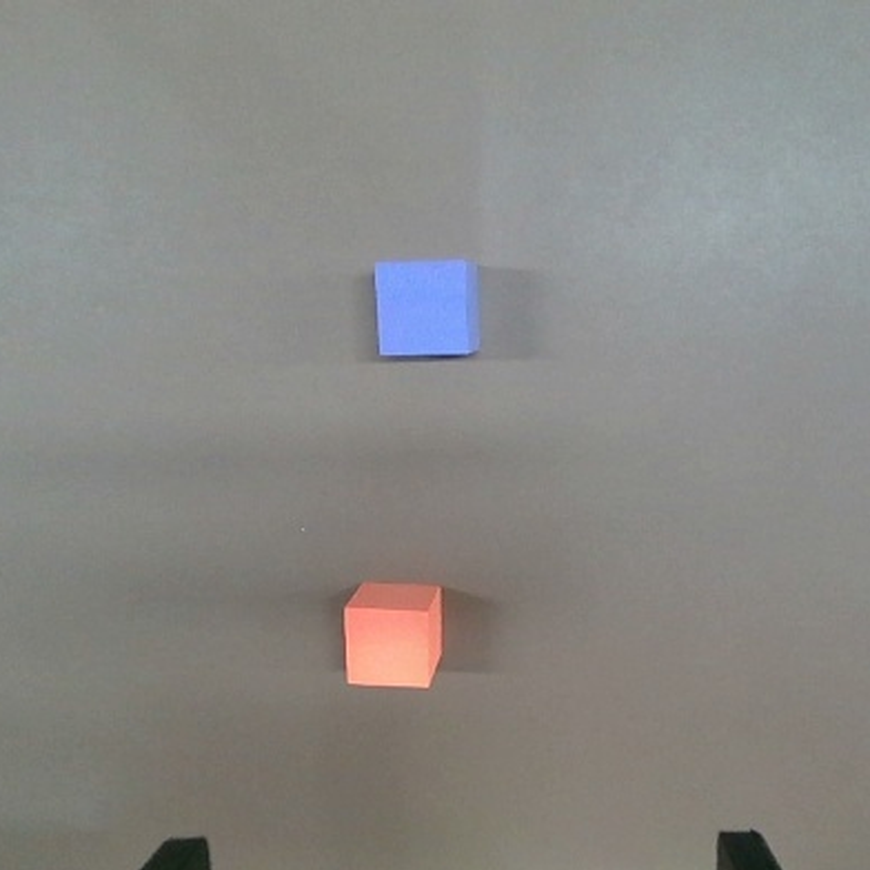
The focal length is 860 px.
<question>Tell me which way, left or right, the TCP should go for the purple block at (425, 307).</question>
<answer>Left</answer>
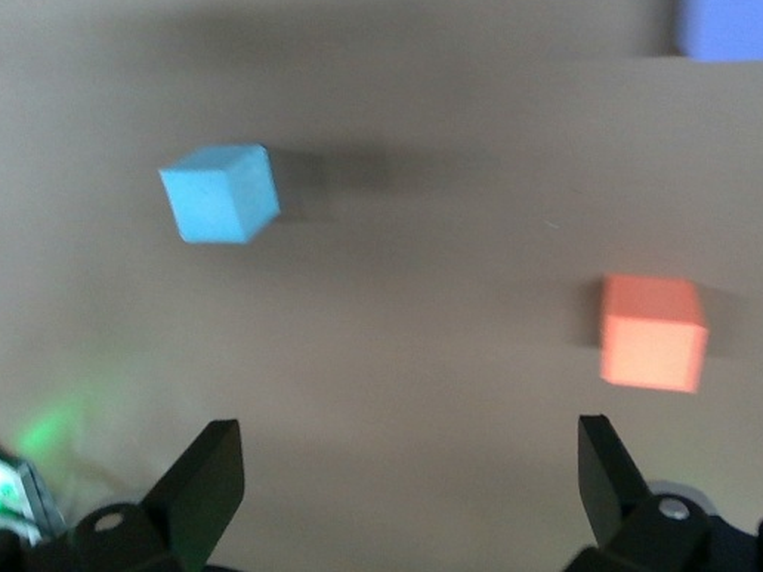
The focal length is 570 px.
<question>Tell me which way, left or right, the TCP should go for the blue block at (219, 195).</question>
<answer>Left</answer>
